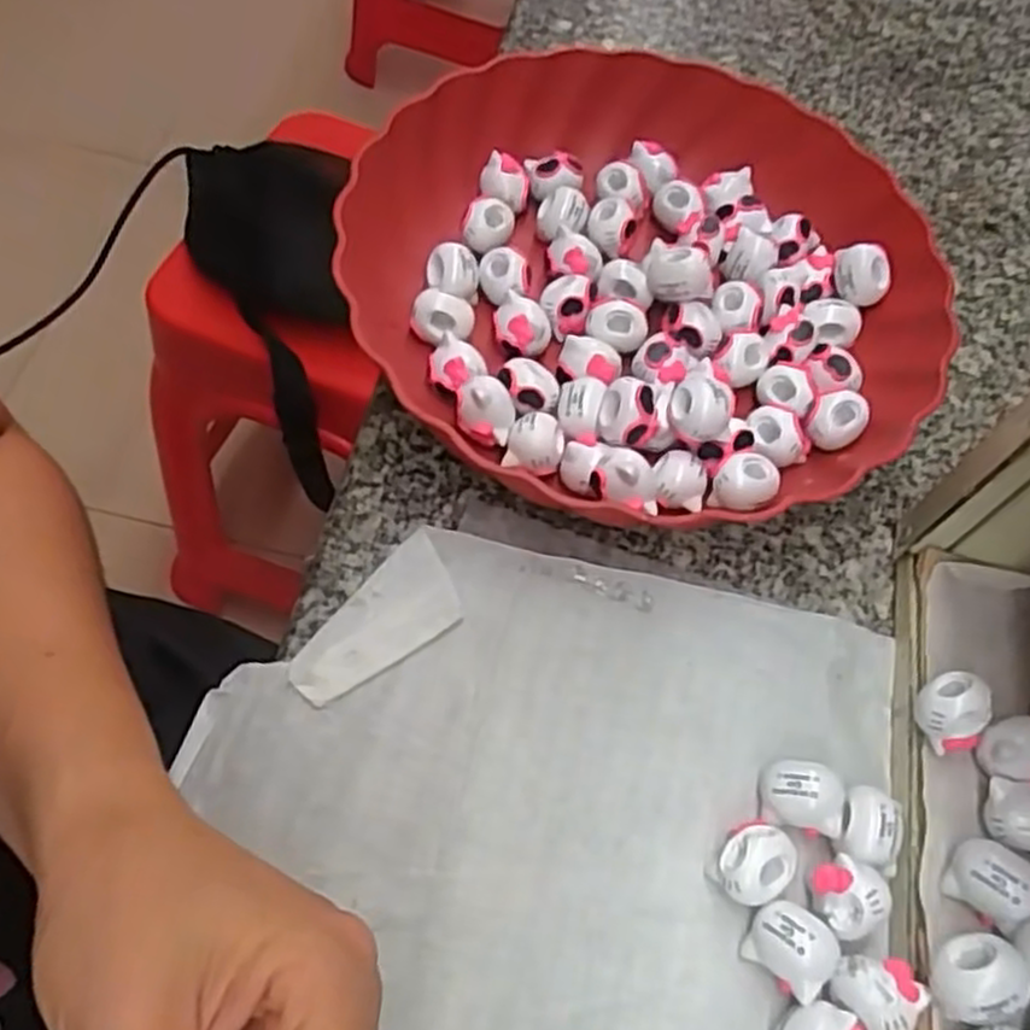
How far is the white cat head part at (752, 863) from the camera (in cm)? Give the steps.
Edge pixels: (782, 830), (728, 897)
True size ≈ 2.7 cm
Size in the image = √((782 − 728)² + (897 − 830)²) = 86 px
Focal length ≈ 890 px
Distance = focal length × true size ÷ size in the image = 890 × 2.7 ÷ 86 = 27.9 cm
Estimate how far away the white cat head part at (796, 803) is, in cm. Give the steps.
Edge pixels: (760, 798), (846, 798)
True size ≈ 2.8 cm
Size in the image = 846 − 760 = 86 px
Distance = focal length × true size ÷ size in the image = 890 × 2.8 ÷ 86 = 29.0 cm
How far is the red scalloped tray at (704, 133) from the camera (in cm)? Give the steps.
Edge pixels: (336, 279), (953, 279)
True size ≈ 26.0 cm
Size in the image = 953 − 336 = 617 px
Distance = focal length × true size ÷ size in the image = 890 × 26.0 ÷ 617 = 37.5 cm
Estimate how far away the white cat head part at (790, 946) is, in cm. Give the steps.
Edge pixels: (752, 916), (830, 977)
True size ≈ 2.9 cm
Size in the image = √((830 − 752)² + (977 − 916)²) = 99 px
Distance = focal length × true size ÷ size in the image = 890 × 2.9 ÷ 99 = 26.1 cm
